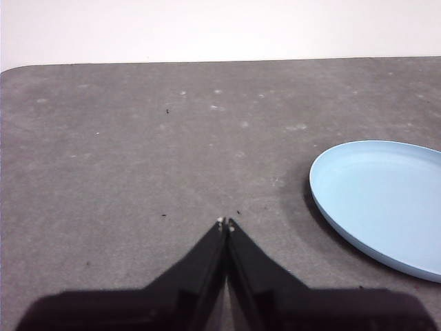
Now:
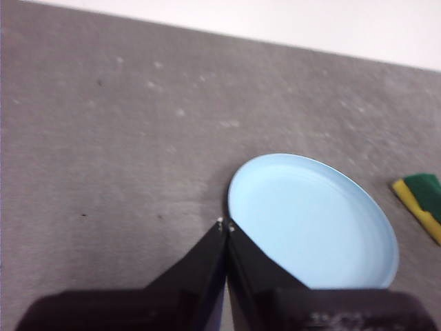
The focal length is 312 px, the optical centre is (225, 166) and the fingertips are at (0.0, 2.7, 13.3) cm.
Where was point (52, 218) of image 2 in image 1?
[134, 219]
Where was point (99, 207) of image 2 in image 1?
[178, 207]
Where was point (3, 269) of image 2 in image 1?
[91, 266]
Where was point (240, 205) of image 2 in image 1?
[325, 195]
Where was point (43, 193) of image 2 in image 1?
[125, 200]
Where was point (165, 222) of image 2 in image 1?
[244, 216]
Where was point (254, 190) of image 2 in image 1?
[337, 180]
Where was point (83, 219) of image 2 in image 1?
[163, 219]
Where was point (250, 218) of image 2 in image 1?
[337, 206]
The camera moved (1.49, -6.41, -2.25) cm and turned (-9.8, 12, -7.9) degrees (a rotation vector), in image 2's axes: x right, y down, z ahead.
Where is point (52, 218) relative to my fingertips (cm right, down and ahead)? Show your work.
Same point in image 1: (134, 219)
Lens distortion: small
Without the rotation = (134, 219) rotated by (9.8, -12, 7.9) degrees = (56, 149)
Shift in y = 149 - 218 = -69 px
Pixels from centre = 149 - 166 = -17 px
Depth = (focal length × move down - pixels from centre × move ahead) / shift = (312 × (-6.41) - (-17) × (-2.25)) / (-69) = (-1999.92 - 38.25) / (-69) = -2038.17 / (-69) = 29.5 cm
Right of the camera = (x - centre x) × depth / focal length = (52 - 225) × 29.5 / 312 = -16.4 cm
Down from the camera = (y - centre y) × depth / focal length = (218 - 166) × 29.5 / 312 = 4.9 cm
Offset = (right, down, depth) - fingertips = (-16.4, 4.9, 29.5) - (0.0, 2.7, 13.3) = (-16.4, 2.2, 16.2) cm
Would closing now pinch that exact spot? no
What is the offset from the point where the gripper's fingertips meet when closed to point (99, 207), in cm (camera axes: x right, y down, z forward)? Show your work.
Same point in image 1: (178, 207)
Lens distortion: small
Without the rotation = (178, 207) rotated by (9.8, -12, 7.9) degrees = (107, 142)
Shift in y = 142 - 207 = -65 px
Pixels from centre = 142 - 166 = -24 px
Depth = (focal length × move down - pixels from centre × move ahead) / shift = (312 × (-6.41) - (-24) × (-2.25)) / (-65) = (-1999.92 - 54) / (-65) = -2053.92 / (-65) = 31.6 cm
Right of the camera = (x - centre x) × depth / focal length = (99 - 225) × 31.6 / 312 = -12.8 cm
Down from the camera = (y - centre y) × depth / focal length = (207 - 166) × 31.6 / 312 = 4.2 cm
Offset = (right, down, depth) - fingertips = (-12.8, 4.2, 31.6) - (0.0, 2.7, 13.3) = (-12.8, 1.5, 18.3) cm
Would closing now pinch that exact spot? no
